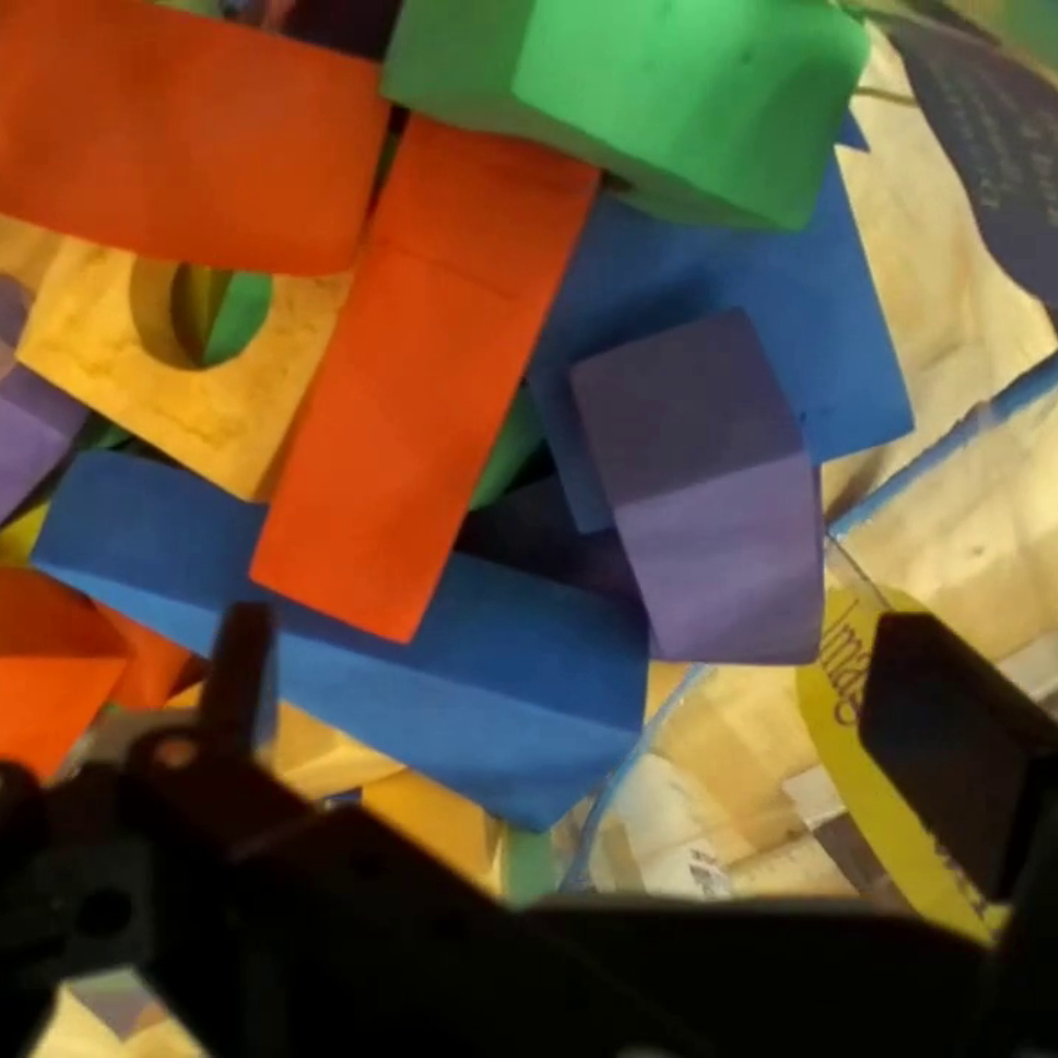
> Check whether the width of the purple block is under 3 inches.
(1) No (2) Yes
2
